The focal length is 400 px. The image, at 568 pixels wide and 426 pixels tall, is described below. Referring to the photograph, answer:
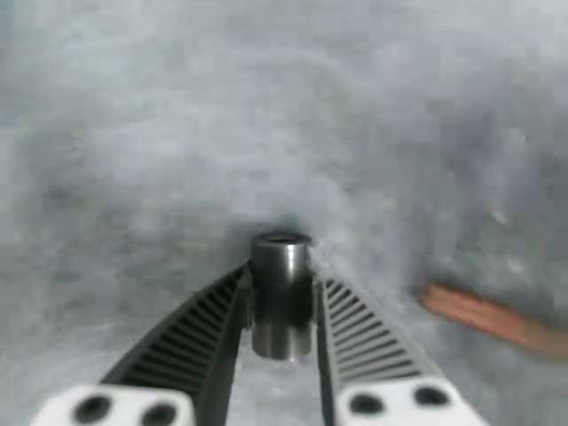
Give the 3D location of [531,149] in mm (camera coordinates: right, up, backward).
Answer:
(67, 17, -110)

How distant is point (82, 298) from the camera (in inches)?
5.23

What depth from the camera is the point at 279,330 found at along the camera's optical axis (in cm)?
11.5

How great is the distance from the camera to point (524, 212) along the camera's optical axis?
0.112 m

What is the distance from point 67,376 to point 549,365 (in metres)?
0.155

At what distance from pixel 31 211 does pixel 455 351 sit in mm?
141

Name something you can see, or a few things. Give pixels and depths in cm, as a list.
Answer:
- dark sleeve (281, 303): 11.4 cm

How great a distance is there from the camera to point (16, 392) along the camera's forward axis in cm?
14.2

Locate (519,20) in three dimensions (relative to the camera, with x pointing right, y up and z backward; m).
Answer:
(0.062, 0.051, -0.105)

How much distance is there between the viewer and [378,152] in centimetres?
11.4

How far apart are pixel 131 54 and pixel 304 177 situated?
0.063m

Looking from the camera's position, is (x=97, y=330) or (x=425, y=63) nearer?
(x=425, y=63)

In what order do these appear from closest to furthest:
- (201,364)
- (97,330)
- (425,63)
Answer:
(201,364) → (425,63) → (97,330)

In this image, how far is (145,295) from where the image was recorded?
0.426 ft

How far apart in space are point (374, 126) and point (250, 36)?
0.143 ft

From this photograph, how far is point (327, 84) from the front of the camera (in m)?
0.113

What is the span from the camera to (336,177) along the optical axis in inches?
4.61
